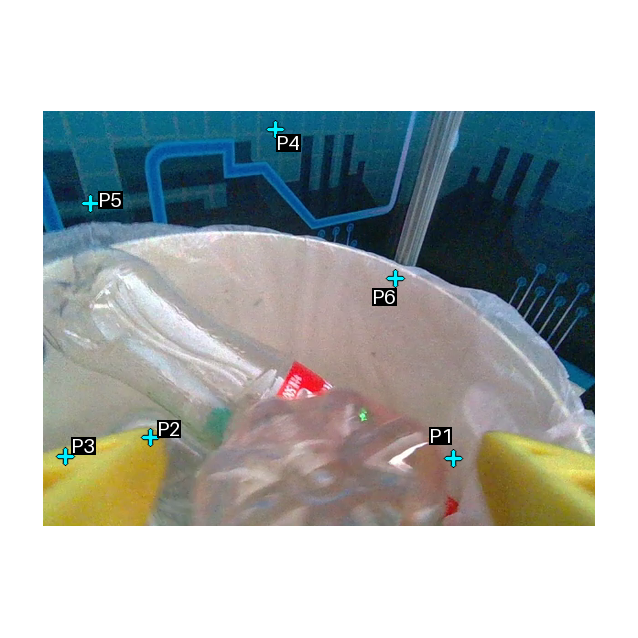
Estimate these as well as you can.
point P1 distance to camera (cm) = 20.9
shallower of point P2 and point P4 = point P2
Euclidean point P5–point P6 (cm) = 37.4
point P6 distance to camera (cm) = 22.0
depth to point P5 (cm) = 40.0
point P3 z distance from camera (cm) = 7.3
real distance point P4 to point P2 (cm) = 50.3
